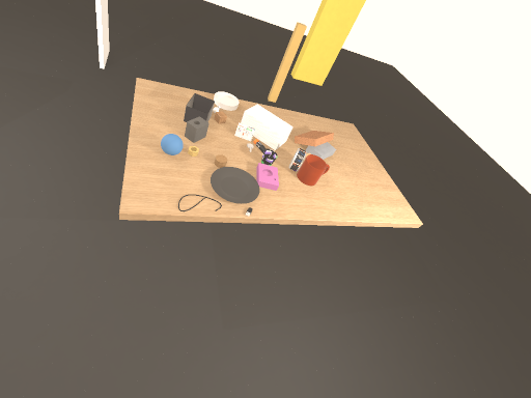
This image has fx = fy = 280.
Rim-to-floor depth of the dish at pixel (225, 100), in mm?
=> around 18 mm
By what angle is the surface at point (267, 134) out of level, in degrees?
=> around 89°
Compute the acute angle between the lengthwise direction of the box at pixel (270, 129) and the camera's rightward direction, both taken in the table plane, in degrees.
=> around 30°
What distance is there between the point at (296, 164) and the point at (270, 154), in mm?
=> around 102 mm
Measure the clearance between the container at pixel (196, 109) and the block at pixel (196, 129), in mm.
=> around 25 mm
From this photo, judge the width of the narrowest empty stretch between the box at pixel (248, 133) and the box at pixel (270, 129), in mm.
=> around 15 mm
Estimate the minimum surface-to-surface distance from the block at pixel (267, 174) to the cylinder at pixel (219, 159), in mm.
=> around 110 mm
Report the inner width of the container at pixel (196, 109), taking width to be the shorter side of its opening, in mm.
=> around 78 mm
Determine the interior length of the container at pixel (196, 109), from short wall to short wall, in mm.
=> around 104 mm
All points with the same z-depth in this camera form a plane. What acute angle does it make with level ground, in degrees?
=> around 47°
